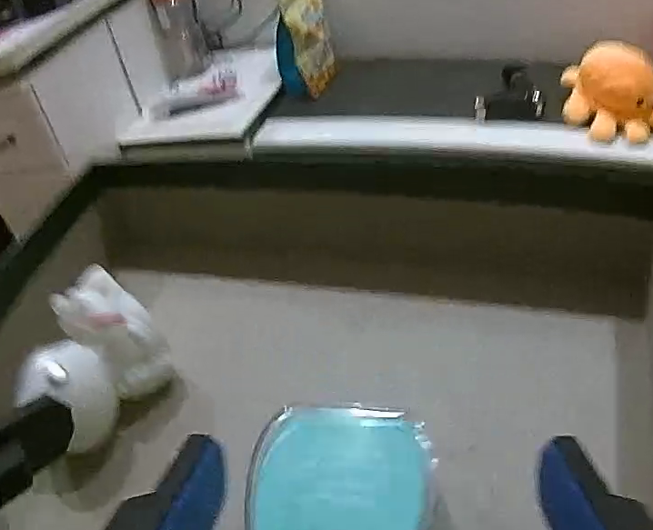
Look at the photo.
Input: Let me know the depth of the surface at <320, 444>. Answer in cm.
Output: It's roughly 15.7 cm from the lens.
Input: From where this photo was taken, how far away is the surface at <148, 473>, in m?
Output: Its depth is about 0.198 m.
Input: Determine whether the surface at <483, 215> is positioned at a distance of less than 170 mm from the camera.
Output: nope
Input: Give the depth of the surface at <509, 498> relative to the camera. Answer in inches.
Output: That's 6.5 in.
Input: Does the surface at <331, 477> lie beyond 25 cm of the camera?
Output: nope
